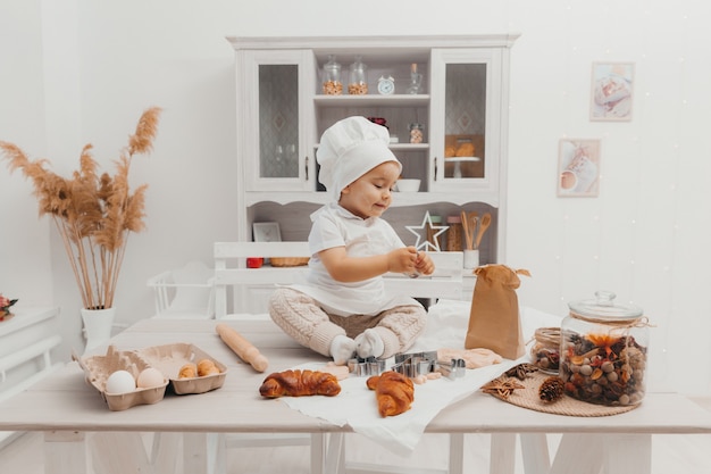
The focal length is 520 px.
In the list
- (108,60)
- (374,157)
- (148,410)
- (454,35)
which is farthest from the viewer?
(108,60)

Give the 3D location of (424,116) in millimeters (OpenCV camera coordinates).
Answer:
(373, -653, 2816)

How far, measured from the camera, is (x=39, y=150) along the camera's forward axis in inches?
104

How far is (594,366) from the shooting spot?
33.3 inches

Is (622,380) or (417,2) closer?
(622,380)

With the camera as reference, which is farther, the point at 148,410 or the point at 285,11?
the point at 285,11

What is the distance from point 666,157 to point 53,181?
3161 mm

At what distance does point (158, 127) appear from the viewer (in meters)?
2.91

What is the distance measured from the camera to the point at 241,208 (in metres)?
2.58

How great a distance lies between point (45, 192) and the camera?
8.03 feet

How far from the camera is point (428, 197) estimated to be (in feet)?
8.39

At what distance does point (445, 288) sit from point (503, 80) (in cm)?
135

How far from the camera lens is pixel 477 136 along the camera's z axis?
254 centimetres

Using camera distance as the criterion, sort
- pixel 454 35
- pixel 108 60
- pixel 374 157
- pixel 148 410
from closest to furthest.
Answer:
pixel 148 410 → pixel 374 157 → pixel 454 35 → pixel 108 60

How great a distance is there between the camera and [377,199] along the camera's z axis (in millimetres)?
1170

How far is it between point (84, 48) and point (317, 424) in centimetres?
290

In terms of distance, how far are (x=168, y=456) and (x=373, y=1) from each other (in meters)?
2.45

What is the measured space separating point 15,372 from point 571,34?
327cm

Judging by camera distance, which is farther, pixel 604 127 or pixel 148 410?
pixel 604 127

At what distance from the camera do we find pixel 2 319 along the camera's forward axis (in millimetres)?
2336

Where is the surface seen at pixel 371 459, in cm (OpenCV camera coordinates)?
(7, 91, 212)

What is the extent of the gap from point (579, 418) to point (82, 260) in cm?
257

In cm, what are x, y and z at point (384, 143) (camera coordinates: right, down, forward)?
(7, -21, 120)
